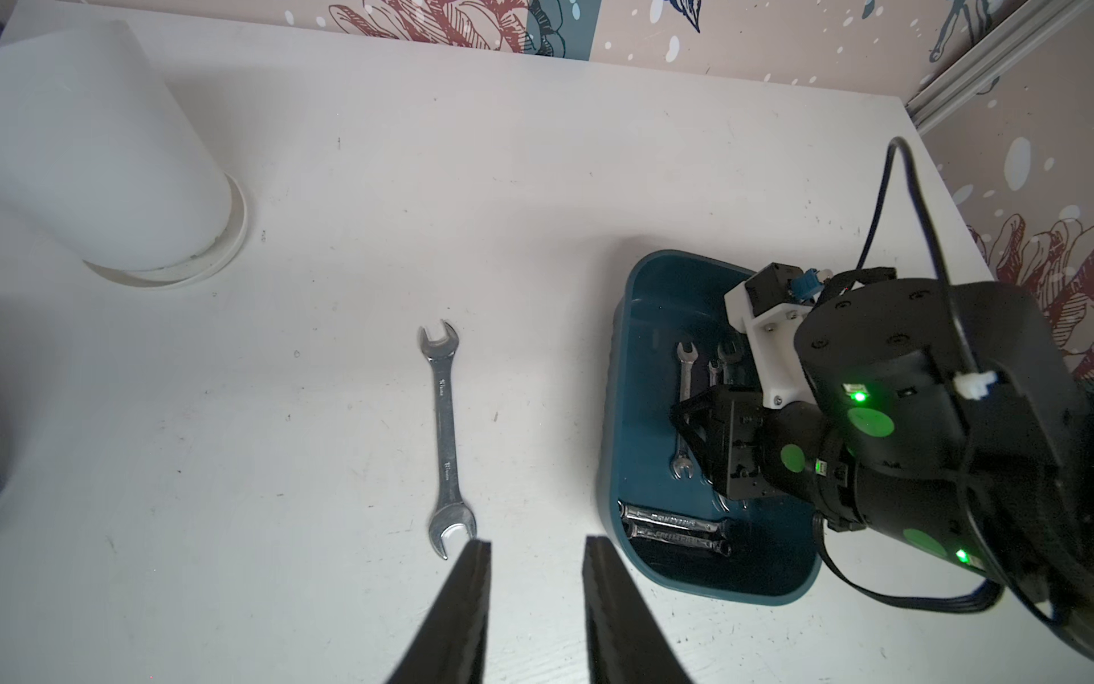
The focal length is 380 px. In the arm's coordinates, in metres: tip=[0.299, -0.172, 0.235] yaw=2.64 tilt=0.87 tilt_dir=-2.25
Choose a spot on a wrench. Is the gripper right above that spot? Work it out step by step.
Wrench: pixel (453, 514)
Spot straight below the gripper: (483, 515)
Gap right in the image ≈ -0.023 m
Gap up in the image ≈ 0.001 m
Image right, in the arm's axes = (cos(yaw), sin(yaw)) = (cos(2.64), sin(2.64)) = (-0.877, 0.481)
Image up, in the arm's axes = (-sin(yaw), cos(yaw)) = (-0.481, -0.877)
Move = gap right × image right + gap up × image up = -0.023 × (-0.877, 0.481) + 0.001 × (-0.481, -0.877) = (0.020, -0.012) m
Goal = tip + move = (0.299, -0.172) + (0.020, -0.012) = (0.319, -0.184) m
Length of the move = √(0.020² + (-0.012)²) = 0.023 m
Lined up (within 0.02 m)? 0.023 ≥ 0.02, so no
